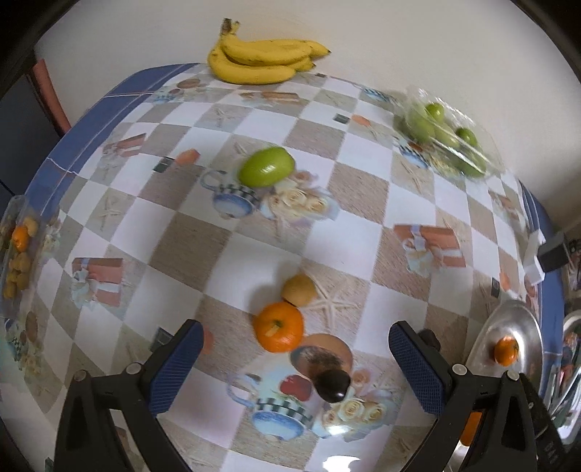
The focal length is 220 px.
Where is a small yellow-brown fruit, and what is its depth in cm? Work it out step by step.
Position in the image: (300, 289)
Edge pixels: (284, 300), (313, 282)
Apparent span = √((313 - 284)² + (300 - 282)²) = 34 px
Actual span ≈ 2.6 cm
Depth = focal length · actual span / apparent span = 220 · 2.6 / 34 = 16.8 cm
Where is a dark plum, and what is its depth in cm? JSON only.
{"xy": [333, 386], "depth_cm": 14.1}
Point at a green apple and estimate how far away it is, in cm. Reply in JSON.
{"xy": [266, 166], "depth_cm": 19.2}
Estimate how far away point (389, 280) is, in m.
0.193
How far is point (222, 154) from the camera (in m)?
0.230
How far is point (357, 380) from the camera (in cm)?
16.0
